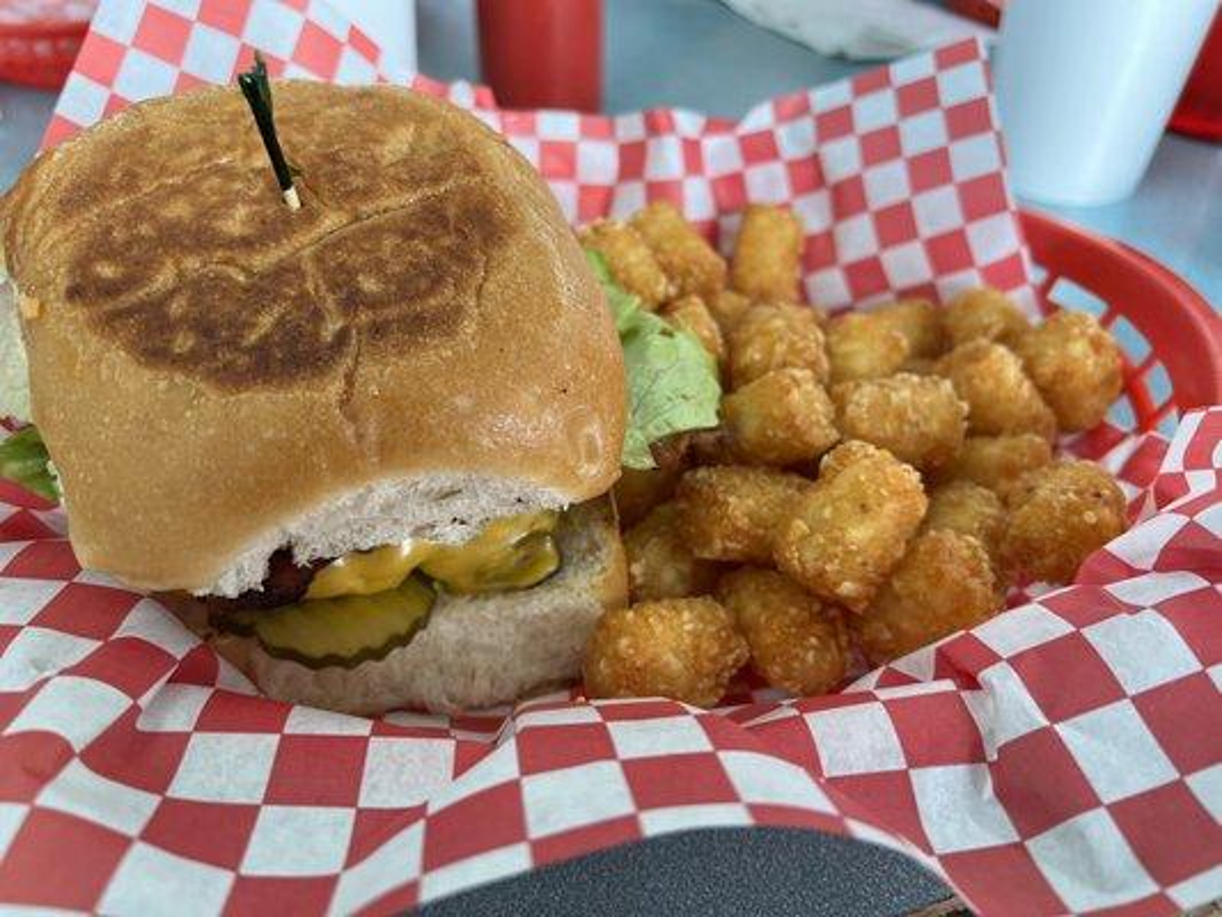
Q: Measure how far the bottom bun near (461, 638) and the tater tot near (851, 523) are from each other. Report lengths in cm.
A: around 8.5 cm
Q: Tell me the distance from the viewpoint to the tater tot near (851, 523). Report lengths in cm.
A: around 36.5 cm
Q: Between the surface at (386, 292) and the black toothpick near (267, 127), what's the distance? Report lengths in cm.
A: around 3.8 cm
